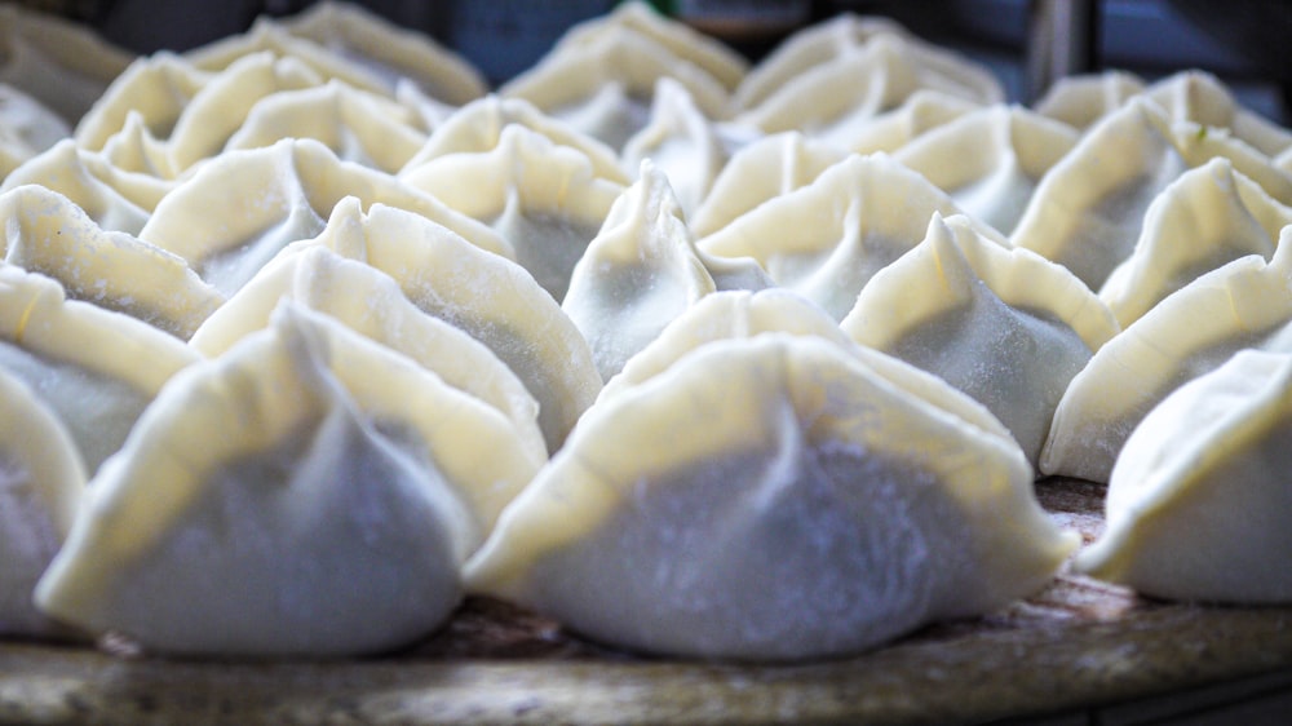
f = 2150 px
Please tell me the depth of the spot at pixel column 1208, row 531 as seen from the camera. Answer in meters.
The estimated depth of the spot at pixel column 1208, row 531 from the camera is 0.287 m.
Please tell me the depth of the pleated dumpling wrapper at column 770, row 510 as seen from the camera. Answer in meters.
The estimated depth of the pleated dumpling wrapper at column 770, row 510 from the camera is 0.271 m.
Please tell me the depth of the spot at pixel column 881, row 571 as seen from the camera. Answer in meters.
The estimated depth of the spot at pixel column 881, row 571 from the camera is 0.273 m.
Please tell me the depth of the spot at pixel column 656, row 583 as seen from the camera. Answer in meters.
The estimated depth of the spot at pixel column 656, row 583 from the camera is 0.273 m.
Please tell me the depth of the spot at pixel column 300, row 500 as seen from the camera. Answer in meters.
The estimated depth of the spot at pixel column 300, row 500 from the camera is 0.271 m.
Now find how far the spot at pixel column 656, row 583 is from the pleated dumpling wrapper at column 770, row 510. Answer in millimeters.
The 3D distance between the pleated dumpling wrapper at column 770, row 510 and the spot at pixel column 656, row 583 comes to 17 mm.
